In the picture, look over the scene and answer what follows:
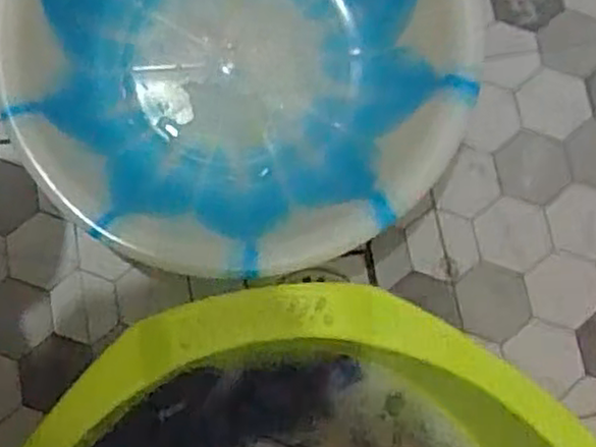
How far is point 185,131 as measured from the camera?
0.608 m

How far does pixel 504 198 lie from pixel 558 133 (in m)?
0.075

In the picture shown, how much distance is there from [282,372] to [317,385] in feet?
0.089

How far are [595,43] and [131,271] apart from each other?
17.37 inches

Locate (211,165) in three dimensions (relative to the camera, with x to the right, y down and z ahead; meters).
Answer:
(-0.076, -0.051, 0.602)

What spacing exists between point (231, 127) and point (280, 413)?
23.5 cm

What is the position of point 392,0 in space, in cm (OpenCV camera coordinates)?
(7.7, -18.5, 57.4)

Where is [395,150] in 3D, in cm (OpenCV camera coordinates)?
(7.1, -5.7, 53.8)

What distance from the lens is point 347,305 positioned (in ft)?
1.352

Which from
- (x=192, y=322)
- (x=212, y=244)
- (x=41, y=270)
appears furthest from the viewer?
(x=41, y=270)

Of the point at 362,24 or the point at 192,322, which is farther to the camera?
the point at 362,24

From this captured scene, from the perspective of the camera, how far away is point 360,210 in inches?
20.15

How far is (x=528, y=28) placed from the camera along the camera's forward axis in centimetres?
63.1

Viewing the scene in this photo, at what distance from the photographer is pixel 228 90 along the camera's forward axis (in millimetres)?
615

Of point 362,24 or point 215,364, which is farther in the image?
point 362,24

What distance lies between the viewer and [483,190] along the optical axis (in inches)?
24.18

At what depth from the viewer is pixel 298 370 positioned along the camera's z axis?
0.530 meters

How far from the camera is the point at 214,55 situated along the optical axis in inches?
24.03

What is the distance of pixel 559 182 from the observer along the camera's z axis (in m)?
0.625

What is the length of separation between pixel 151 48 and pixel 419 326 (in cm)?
33.4

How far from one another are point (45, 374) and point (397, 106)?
357 millimetres

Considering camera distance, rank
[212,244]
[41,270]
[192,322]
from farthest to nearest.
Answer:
1. [41,270]
2. [212,244]
3. [192,322]
